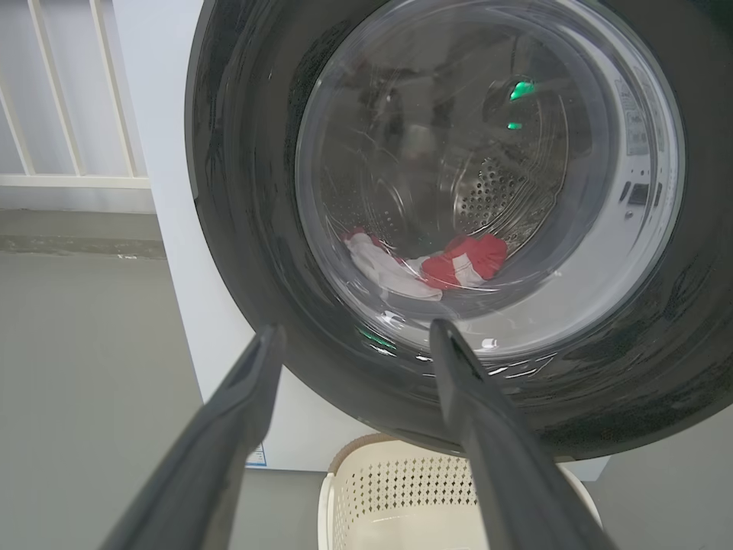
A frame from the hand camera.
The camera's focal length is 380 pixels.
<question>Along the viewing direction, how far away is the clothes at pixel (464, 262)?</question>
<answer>454 mm</answer>
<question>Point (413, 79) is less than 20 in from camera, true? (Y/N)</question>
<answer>Y</answer>
